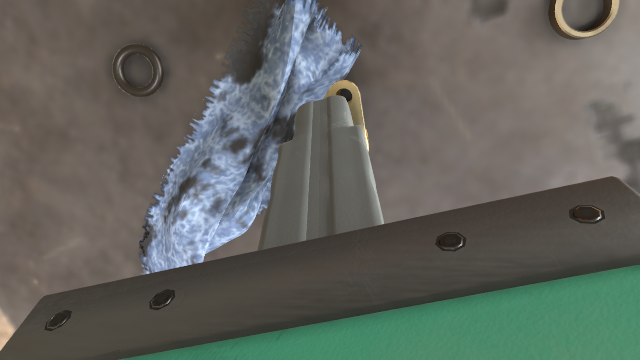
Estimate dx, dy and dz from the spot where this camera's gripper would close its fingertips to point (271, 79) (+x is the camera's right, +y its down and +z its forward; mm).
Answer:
(-28, -28, 36)

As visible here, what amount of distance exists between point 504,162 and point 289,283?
0.203 metres

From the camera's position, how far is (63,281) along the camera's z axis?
0.280m

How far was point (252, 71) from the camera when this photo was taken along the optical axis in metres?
0.234

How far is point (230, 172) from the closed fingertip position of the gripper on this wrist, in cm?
7.3

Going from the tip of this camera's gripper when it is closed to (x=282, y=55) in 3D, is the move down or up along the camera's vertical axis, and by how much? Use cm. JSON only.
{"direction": "up", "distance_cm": 3.9}

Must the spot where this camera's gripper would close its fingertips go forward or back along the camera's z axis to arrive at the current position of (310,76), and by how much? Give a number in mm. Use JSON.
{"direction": "forward", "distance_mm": 44}

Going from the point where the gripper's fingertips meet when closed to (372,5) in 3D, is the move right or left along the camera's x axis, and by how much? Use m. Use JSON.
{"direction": "right", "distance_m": 0.025}

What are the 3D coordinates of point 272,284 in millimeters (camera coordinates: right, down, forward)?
(-8, 17, 70)

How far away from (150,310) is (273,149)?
16.2 centimetres

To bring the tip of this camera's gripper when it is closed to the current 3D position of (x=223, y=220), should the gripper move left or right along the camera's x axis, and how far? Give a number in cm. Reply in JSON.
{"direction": "left", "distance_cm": 5.6}

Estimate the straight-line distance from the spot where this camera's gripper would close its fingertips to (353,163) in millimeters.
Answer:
66

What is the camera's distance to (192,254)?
0.760ft

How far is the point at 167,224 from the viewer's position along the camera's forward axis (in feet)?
0.803

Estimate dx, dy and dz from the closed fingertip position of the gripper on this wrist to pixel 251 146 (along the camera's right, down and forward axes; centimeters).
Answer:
(-4.0, 0.6, 4.3)

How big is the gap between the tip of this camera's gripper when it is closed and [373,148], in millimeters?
66

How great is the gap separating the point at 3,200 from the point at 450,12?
293 millimetres

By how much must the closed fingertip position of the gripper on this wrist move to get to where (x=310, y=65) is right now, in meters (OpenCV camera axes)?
(-0.008, -0.038, 0.045)

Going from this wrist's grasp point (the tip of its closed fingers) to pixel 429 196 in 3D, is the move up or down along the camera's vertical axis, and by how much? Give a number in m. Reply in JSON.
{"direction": "down", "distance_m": 0.034}

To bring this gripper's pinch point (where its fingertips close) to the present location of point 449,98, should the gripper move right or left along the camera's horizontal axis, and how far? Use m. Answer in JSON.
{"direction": "right", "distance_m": 0.068}
